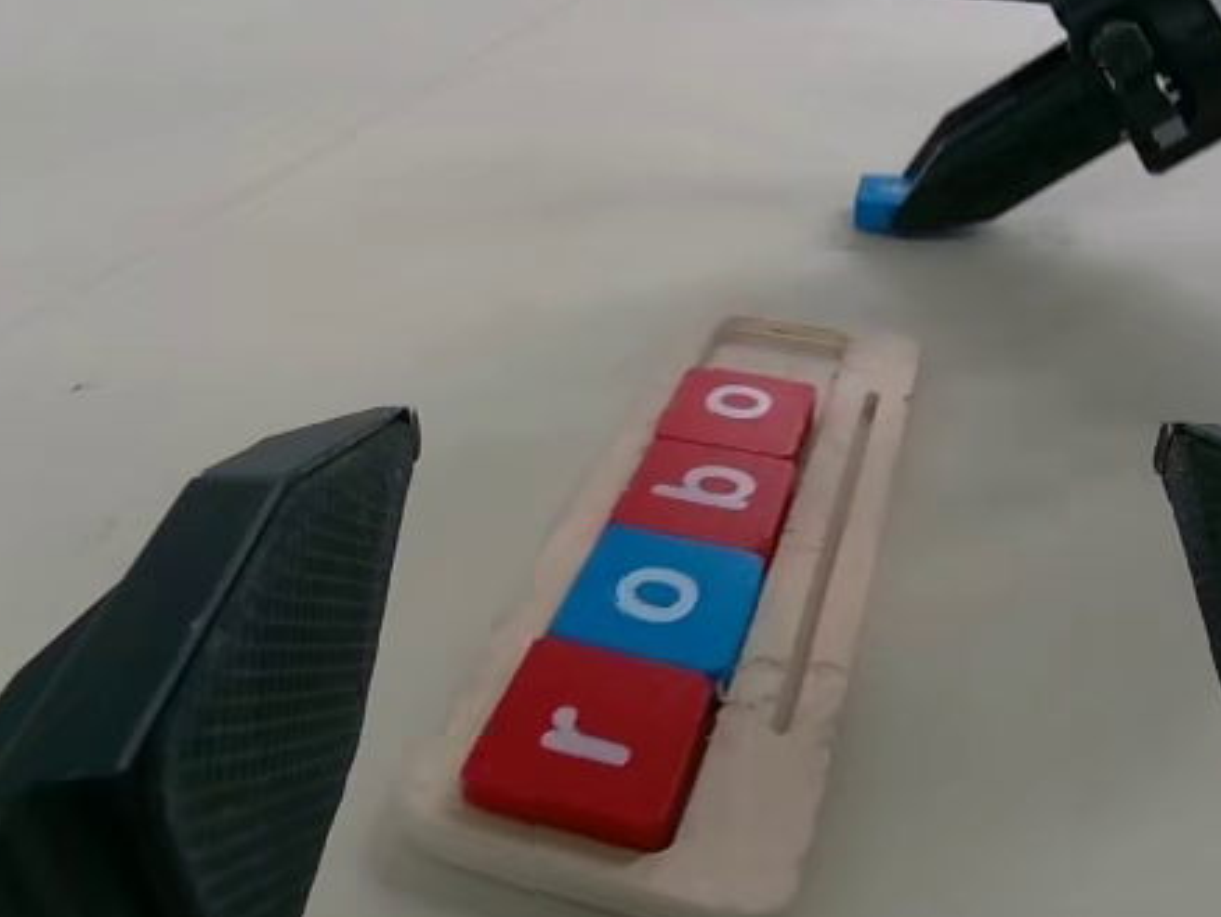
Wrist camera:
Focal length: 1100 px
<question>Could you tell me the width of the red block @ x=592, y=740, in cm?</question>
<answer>About 3.0 cm across.</answer>
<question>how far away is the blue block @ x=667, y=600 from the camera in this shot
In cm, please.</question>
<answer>It's 18.0 cm away.</answer>
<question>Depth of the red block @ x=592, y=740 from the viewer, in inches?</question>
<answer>About 6.1 in.</answer>
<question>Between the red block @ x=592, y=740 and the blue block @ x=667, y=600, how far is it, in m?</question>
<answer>It's about 0.031 m.</answer>
